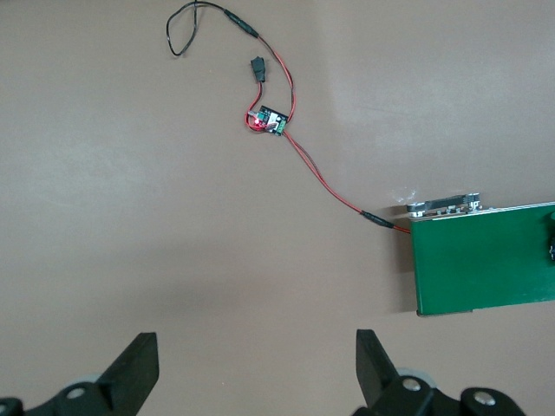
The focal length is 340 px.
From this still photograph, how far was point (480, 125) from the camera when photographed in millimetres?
548

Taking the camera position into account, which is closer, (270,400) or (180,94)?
(180,94)

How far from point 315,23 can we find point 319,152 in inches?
8.10

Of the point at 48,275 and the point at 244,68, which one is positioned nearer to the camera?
the point at 244,68

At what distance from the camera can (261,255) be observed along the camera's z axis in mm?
589

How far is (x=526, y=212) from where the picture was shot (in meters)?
0.493

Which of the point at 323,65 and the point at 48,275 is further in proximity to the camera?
the point at 48,275

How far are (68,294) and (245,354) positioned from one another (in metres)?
0.342

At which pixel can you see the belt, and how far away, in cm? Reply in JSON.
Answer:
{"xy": [486, 261], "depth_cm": 50.4}

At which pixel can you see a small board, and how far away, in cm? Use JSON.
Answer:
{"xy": [270, 121], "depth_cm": 55.1}

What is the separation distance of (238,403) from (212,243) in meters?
0.307

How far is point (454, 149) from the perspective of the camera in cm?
55.4

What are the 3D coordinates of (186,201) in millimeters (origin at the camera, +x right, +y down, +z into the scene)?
(-163, -18, 583)

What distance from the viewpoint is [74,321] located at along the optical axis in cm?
61.6

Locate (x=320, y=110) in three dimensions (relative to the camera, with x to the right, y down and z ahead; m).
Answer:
(0.067, -0.168, 0.556)

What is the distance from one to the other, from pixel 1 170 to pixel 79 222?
16.2 cm

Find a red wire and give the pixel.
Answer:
(328, 187)

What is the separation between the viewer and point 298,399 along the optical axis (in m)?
0.617

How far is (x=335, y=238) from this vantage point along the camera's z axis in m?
0.580

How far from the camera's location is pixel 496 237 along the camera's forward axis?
1.638ft
